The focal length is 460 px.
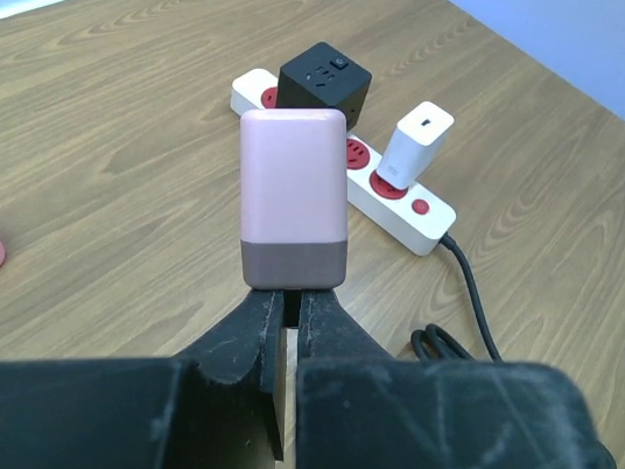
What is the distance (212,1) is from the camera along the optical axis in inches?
21.80

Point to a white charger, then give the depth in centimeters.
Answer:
(415,142), 35.9 centimeters

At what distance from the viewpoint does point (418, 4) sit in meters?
0.64

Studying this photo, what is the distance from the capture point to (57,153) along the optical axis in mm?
396

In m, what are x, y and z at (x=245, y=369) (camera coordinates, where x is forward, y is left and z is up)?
(0.069, 0.010, -0.020)

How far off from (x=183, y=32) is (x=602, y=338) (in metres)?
0.53

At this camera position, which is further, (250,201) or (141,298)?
(141,298)

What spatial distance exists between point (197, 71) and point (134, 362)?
0.50 m

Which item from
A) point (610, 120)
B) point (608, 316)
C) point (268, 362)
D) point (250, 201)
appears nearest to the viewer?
point (268, 362)

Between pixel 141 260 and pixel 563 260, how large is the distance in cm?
38.9

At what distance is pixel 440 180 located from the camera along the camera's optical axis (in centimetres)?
46.6

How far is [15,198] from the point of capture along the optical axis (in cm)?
36.7

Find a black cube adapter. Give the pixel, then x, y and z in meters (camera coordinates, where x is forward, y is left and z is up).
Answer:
(323, 83), at (0.367, -0.009, 0.123)

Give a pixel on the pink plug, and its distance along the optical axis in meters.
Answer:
(293, 194), 0.109 meters

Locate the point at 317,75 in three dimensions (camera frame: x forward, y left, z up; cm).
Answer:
(37.1, -0.4, 13.1)

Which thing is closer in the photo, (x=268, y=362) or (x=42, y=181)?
(x=268, y=362)

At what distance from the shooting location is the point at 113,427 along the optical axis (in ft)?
0.10

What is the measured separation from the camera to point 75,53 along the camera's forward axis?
0.46 m

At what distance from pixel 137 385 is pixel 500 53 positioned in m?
0.69

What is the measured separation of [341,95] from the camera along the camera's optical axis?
1.191 ft
